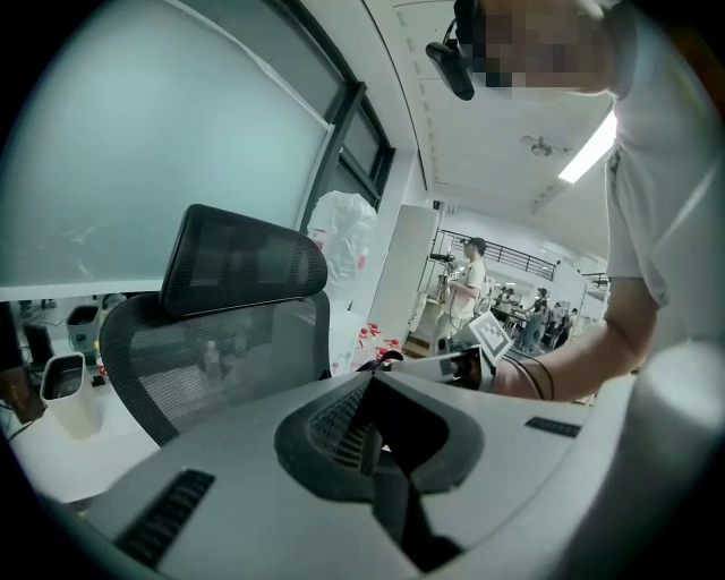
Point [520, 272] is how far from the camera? approximately 6.10 meters
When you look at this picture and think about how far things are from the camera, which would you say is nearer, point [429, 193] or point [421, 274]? point [421, 274]
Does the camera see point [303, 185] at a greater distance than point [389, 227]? no
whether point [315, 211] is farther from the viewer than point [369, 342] no
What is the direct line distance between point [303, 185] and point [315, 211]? approximately 0.66 meters
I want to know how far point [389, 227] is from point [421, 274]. approximately 0.64 meters
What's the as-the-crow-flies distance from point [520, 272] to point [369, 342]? approximately 8.37 meters
